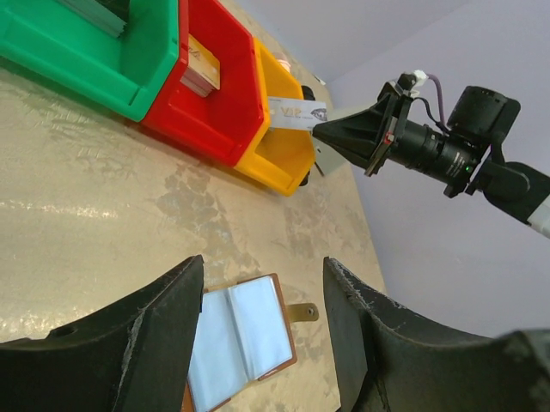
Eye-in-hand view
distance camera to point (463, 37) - 79.1 centimetres
